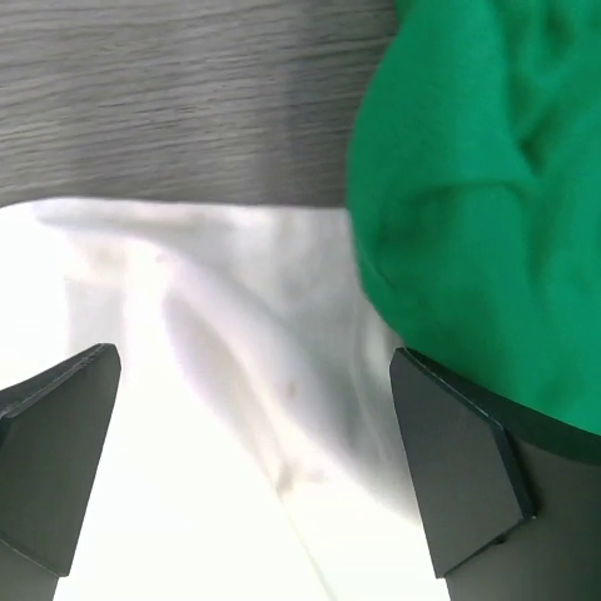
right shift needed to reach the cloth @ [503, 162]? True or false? True.
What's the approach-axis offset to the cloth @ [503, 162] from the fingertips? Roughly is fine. 2 centimetres.
